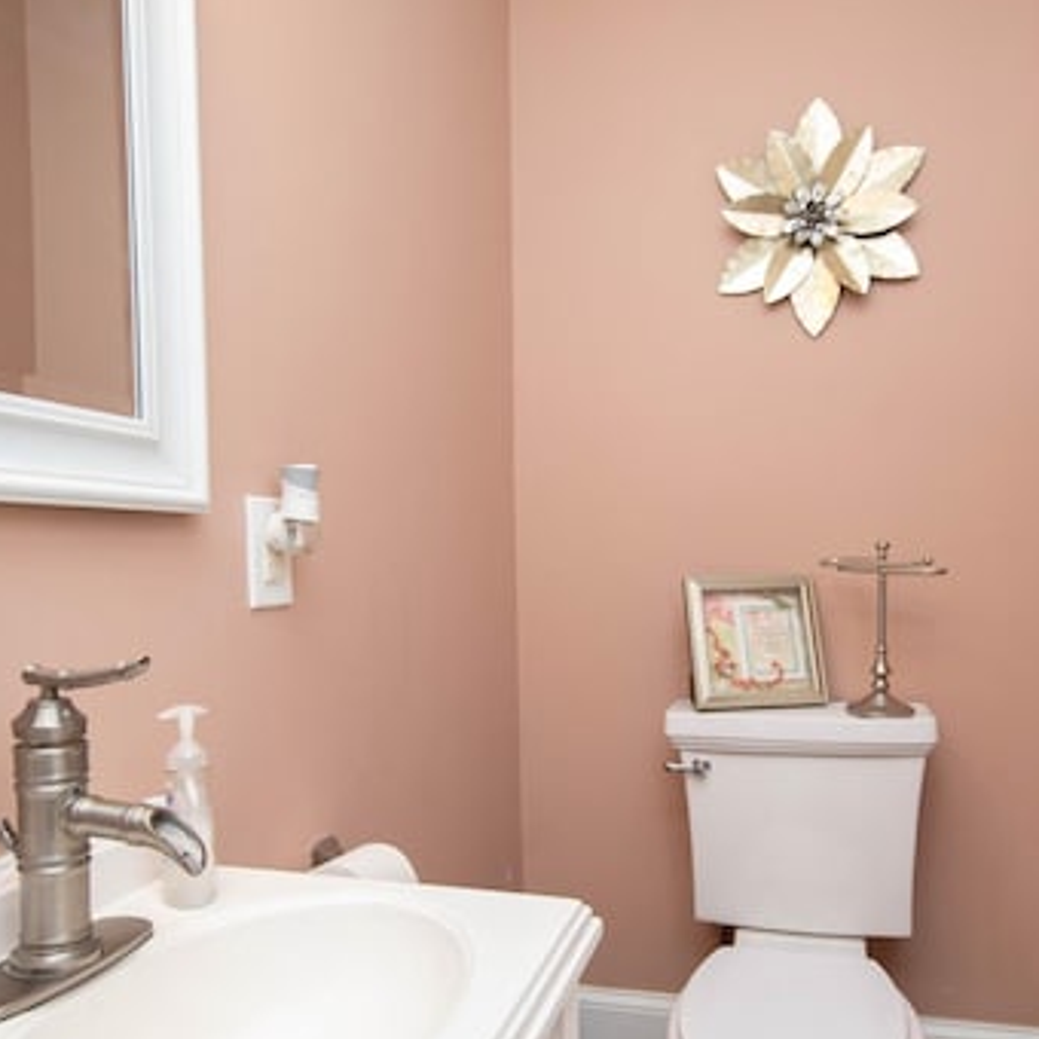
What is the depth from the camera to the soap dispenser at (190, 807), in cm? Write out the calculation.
Edge pixels: (184, 704), (190, 909)
Real size across the view ≈ 18.8 cm
Size in the image = √((190 − 184)² + (909 − 704)²) = 205 px
Focal length ≈ 900 px
Distance from the camera = focal length × real size / size in the image = 900 × 18.8 / 205 = 82.5 cm
